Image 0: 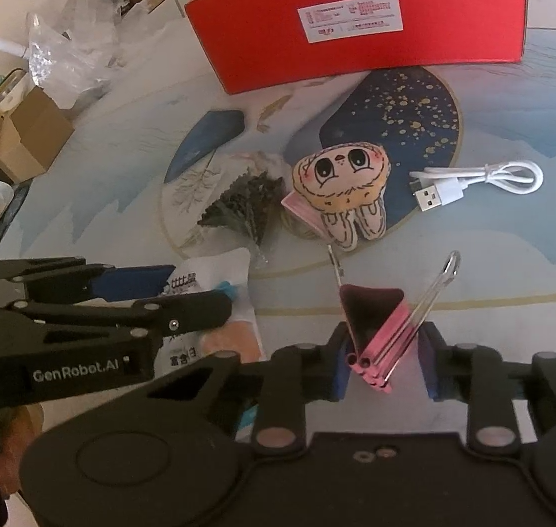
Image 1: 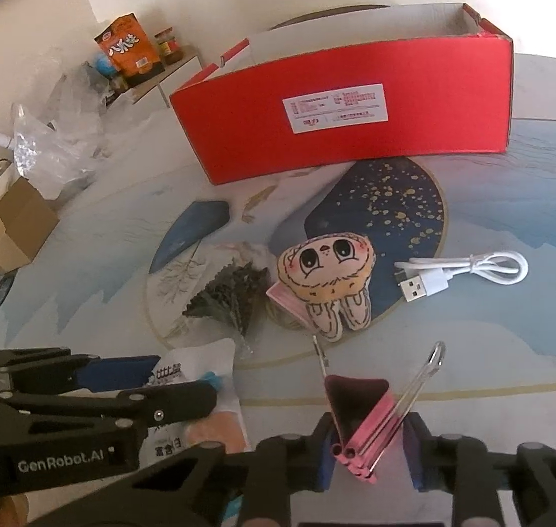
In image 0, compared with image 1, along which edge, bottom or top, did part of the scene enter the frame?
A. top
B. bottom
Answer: B
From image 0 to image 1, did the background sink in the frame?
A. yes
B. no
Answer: A
